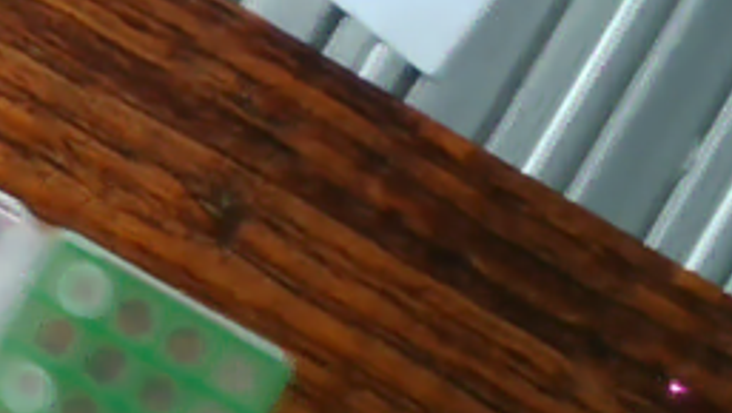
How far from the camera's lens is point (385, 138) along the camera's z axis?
53.8cm

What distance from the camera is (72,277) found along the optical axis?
1.220 feet

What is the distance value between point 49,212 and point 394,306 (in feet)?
0.480

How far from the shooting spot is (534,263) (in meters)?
0.549

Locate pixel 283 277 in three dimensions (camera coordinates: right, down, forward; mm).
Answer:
(-33, 29, 526)

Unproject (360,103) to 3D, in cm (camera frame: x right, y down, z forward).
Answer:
(-0.3, -4.2, 53.6)

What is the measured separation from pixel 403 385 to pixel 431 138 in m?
0.103

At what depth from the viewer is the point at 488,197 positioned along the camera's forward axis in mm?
546

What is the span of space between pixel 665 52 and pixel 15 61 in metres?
0.269

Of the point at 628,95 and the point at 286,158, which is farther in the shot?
the point at 628,95

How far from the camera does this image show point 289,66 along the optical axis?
1.738 ft

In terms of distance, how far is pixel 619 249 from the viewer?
55.7cm

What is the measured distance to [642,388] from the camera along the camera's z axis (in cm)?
55.7

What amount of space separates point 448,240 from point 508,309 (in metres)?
0.038

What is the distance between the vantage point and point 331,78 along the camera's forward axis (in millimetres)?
534

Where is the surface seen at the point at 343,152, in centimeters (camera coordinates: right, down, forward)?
(-0.9, -2.2, 53.3)

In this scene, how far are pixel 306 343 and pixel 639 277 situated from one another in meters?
0.142

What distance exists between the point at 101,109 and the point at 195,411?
6.85 inches

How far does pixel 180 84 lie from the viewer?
51.9 cm
